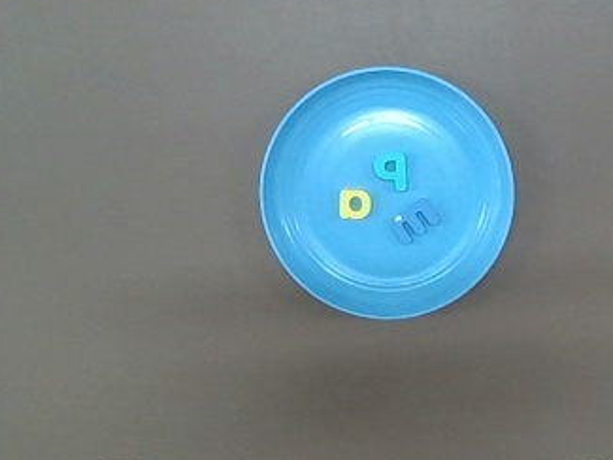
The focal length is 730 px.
Input: Does the blue plate at pixel <385, 170> measure wider than 10 cm across?
Output: Yes
Input: What's the distance to the blue plate at pixel <385, 170> from the camera position?
Output: The range from the camera to the blue plate at pixel <385, 170> is 58.6 cm.
